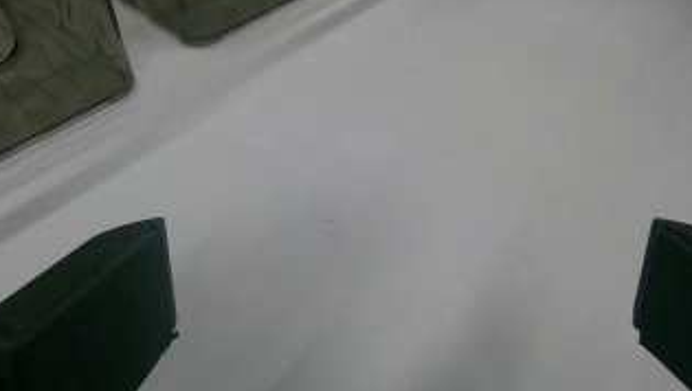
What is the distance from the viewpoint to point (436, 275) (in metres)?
0.153

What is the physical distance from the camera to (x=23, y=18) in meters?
0.146

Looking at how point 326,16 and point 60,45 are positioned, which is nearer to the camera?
point 60,45

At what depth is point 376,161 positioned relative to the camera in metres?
0.183

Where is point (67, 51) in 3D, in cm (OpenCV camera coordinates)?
(-9.4, -4.8, 16.3)

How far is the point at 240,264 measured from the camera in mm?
150

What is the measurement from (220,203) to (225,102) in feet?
0.168

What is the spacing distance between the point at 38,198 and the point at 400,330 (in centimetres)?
12.5

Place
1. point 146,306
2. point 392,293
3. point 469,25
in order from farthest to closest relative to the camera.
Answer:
point 469,25, point 392,293, point 146,306

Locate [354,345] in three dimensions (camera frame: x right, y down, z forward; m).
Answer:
(0.003, 0.043, 0.137)

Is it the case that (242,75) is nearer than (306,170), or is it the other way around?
(306,170)

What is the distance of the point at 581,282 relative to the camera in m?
0.156

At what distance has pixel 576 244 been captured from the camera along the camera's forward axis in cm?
16.6

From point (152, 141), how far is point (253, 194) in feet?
0.149

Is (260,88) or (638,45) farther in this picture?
(638,45)

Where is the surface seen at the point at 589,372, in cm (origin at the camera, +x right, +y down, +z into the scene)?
(7.2, 5.2, 13.7)

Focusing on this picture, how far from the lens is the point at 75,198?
160mm

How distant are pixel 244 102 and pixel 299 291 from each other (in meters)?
0.088

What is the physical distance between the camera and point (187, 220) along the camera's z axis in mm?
159

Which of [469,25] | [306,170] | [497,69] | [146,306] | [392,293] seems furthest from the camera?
[469,25]

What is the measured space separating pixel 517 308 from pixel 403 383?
0.147 ft

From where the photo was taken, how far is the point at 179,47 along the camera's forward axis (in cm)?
21.5

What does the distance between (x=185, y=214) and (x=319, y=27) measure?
0.399 ft
